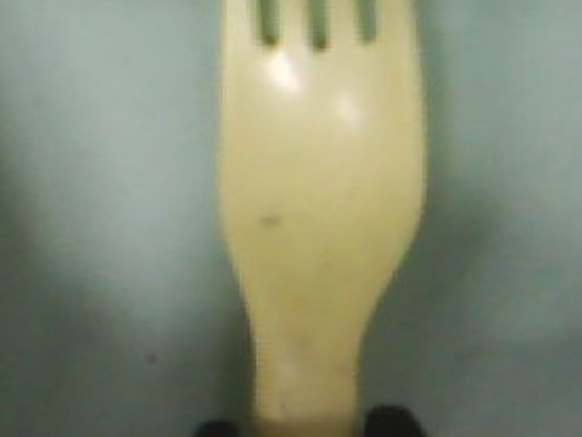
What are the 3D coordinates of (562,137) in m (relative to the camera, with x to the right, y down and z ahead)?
(0.035, -0.010, 0.133)

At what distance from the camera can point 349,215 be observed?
0.377ft

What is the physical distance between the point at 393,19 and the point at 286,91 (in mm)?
15

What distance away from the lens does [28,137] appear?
0.407 ft

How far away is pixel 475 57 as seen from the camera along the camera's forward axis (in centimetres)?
13.1

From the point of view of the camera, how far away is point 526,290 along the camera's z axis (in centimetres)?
13.4

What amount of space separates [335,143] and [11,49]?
0.041 meters

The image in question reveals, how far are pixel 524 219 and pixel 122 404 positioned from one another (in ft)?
0.183

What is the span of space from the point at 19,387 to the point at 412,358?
0.160 feet

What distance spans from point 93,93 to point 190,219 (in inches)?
0.75

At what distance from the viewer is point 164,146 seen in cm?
12.6

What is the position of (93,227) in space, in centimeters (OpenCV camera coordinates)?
(-2.4, 0.1, 12.6)

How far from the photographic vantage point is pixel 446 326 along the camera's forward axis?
0.133m

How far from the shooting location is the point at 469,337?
0.437 feet

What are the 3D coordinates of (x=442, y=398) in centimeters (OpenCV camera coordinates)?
(1.9, 2.3, 13.3)

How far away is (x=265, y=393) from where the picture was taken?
11.3 centimetres

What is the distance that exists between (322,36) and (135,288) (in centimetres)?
3.8

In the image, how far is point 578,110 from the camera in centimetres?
13.3
